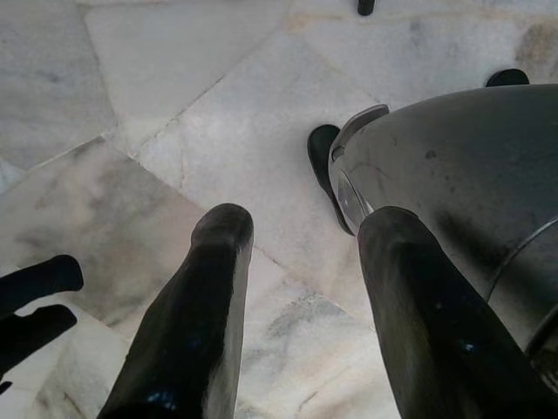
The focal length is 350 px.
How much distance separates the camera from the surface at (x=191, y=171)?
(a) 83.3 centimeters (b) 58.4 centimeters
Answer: b
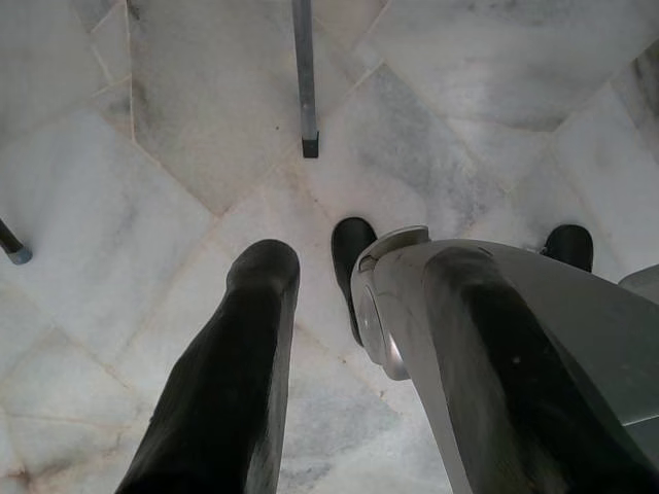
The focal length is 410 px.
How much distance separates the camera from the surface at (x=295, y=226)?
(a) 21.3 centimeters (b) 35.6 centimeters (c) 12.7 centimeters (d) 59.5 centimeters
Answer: d
